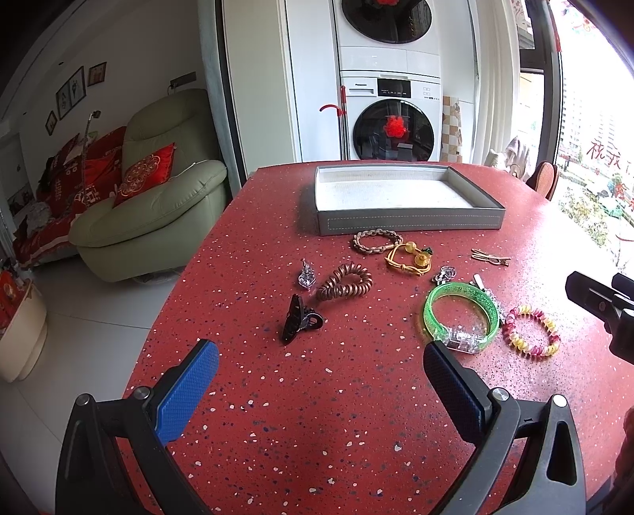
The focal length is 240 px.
<question>Depth reading at the spot at pixel <193, 257> in millimeters? Answer in a sentence.</question>
<answer>The range from the camera to the spot at pixel <193, 257> is 320 mm.</answer>
<question>Estimate how far from the lens the spot at pixel <185, 354> is. Answer in millimeters. Answer in a sentence.</question>
<answer>Looking through the camera, the spot at pixel <185, 354> is about 199 mm away.</answer>
<question>which one is more distant the spot at pixel <408, 454> or the spot at pixel <468, 145>
Answer in a sentence.</question>
<answer>Seen from the camera, of the spot at pixel <408, 454> and the spot at pixel <468, 145> the further one is the spot at pixel <468, 145>.</answer>
<question>From the spot at pixel <130, 260>, how far is the spot at pixel <434, 112> in millimeters? Answer in a sentence.</question>
<answer>A string stretched from the spot at pixel <130, 260> to the spot at pixel <434, 112> would measure 1874 mm.</answer>
<question>Is the separation between the spot at pixel <169, 140> and the camera under 690 mm? Answer yes or no.</question>
<answer>no</answer>
<question>Can you tell how far the spot at pixel <130, 260> is from the camera in millimeters? Answer in a sentence.</question>
<answer>Measured from the camera, the spot at pixel <130, 260> is 968 mm away.</answer>
